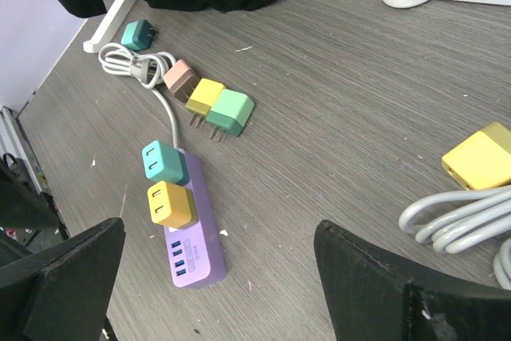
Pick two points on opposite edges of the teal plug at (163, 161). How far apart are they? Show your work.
True size ≈ 4.9 cm
Endpoints: (142, 159), (186, 164)
Size in pixels = √((186 - 142)² + (164 - 159)²) = 44 px
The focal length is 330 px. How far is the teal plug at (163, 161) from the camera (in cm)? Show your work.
Distance from the camera = focal length · true size / size in pixels = 330 · 4.9 / 44 = 36.8 cm
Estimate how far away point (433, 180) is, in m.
0.272
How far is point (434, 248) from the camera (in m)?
0.236
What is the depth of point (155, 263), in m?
0.401
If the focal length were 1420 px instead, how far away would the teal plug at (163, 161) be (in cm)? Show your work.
Distance from the camera = focal length · true size / size in pixels = 1420 · 4.9 / 44 = 158.1 cm
